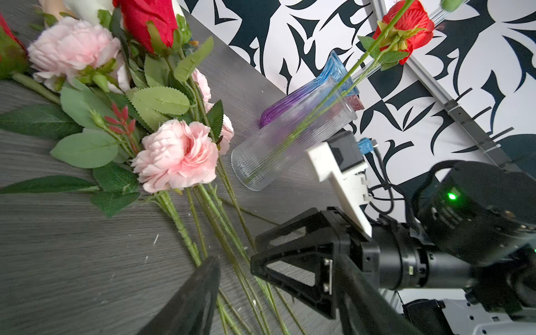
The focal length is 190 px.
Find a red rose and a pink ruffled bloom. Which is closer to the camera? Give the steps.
Red rose: pixel (416, 19), depth ≈ 28.9 cm
Pink ruffled bloom: pixel (176, 163), depth ≈ 14.0 cm
Compare the depths: 14.0 < 28.9
Closer to the camera: pink ruffled bloom
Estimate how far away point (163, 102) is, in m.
0.147
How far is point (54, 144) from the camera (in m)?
0.160
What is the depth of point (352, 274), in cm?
7.2
